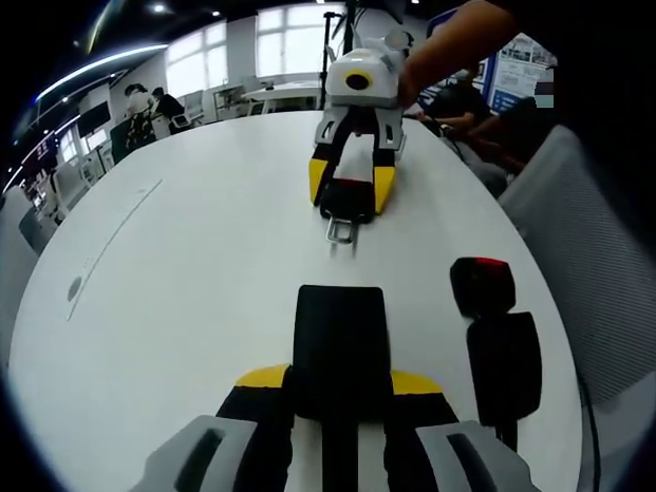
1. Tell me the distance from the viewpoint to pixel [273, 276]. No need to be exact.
17 cm
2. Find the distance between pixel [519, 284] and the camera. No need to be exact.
16 cm
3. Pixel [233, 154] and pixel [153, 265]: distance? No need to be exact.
25 cm
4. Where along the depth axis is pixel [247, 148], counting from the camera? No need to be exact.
37 cm
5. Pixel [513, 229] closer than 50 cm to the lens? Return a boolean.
true
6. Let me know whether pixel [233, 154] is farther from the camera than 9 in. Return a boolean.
true
